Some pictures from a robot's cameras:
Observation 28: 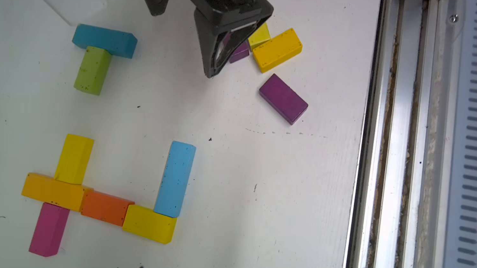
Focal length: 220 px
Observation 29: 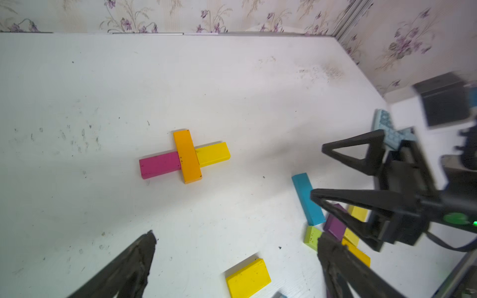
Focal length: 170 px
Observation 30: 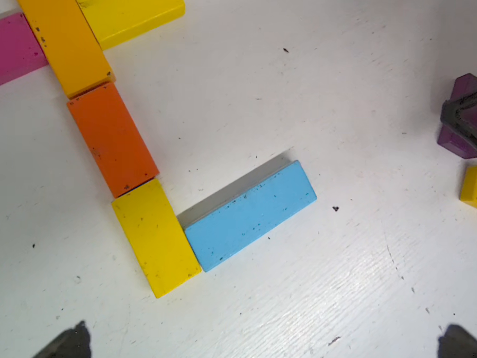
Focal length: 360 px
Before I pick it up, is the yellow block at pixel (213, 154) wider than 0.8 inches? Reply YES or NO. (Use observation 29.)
YES
